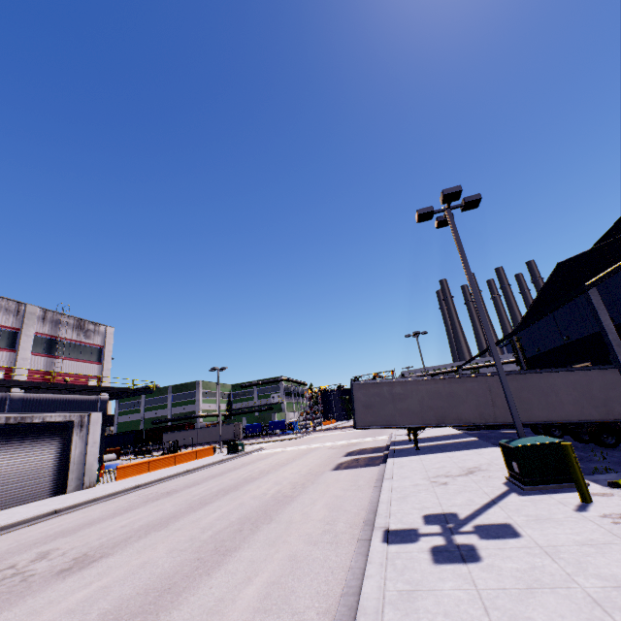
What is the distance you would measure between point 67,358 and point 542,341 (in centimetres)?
4277

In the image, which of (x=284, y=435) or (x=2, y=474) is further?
(x=284, y=435)

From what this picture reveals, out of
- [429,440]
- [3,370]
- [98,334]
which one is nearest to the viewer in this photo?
[429,440]

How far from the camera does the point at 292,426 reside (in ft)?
259

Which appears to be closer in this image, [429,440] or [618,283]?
[618,283]

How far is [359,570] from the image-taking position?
18.3 feet

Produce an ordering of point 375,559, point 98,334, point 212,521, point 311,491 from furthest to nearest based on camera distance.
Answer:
point 98,334 > point 311,491 > point 212,521 > point 375,559

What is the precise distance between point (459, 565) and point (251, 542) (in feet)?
16.9

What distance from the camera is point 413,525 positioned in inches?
267

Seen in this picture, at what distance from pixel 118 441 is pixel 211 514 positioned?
77.8 metres

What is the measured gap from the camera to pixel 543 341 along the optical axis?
26000 millimetres

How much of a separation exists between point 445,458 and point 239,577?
10995 millimetres

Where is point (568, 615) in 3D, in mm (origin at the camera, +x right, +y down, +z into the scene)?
(2925, 3465, 3525)

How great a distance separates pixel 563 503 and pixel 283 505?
26.7 feet

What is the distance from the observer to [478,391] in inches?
688

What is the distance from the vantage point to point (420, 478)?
35.6 ft

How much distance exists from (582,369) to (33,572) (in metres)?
23.4

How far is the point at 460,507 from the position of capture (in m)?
7.45

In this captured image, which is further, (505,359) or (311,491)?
(505,359)

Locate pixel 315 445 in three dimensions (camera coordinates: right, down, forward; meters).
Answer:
(0.56, 14.10, 32.34)

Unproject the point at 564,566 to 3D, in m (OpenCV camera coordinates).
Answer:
(3.67, 3.70, 4.49)

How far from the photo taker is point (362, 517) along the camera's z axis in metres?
8.55

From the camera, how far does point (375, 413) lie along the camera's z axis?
18547mm
